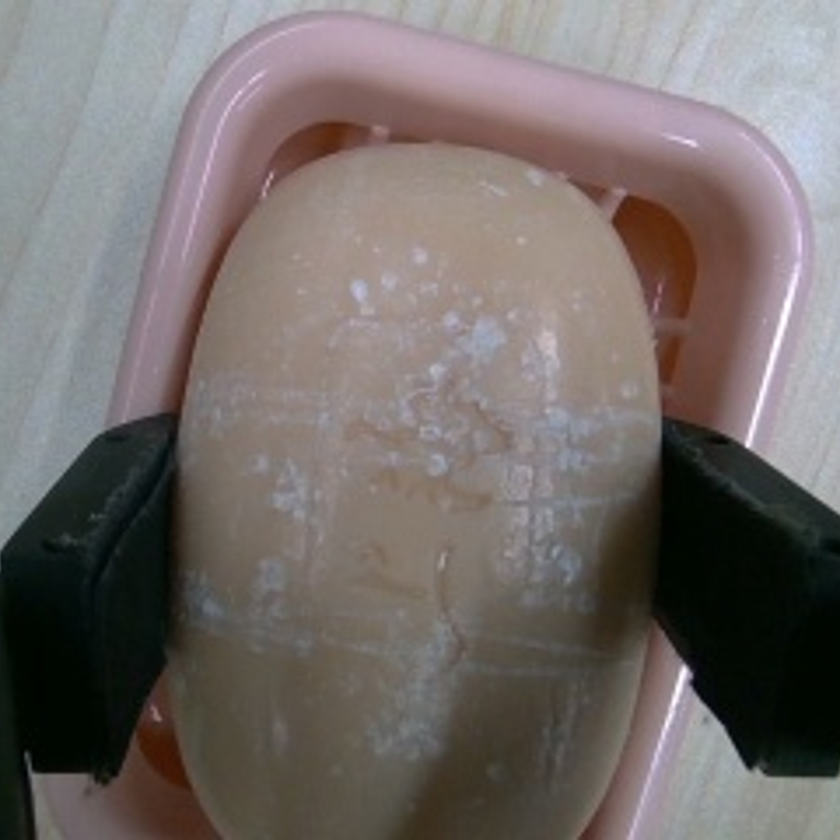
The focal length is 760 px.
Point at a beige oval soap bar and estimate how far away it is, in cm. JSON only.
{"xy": [418, 498], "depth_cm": 7.4}
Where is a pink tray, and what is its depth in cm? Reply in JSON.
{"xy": [330, 82], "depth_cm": 9.9}
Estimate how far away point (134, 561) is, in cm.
7.4
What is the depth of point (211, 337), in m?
0.082
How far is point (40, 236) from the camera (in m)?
0.128
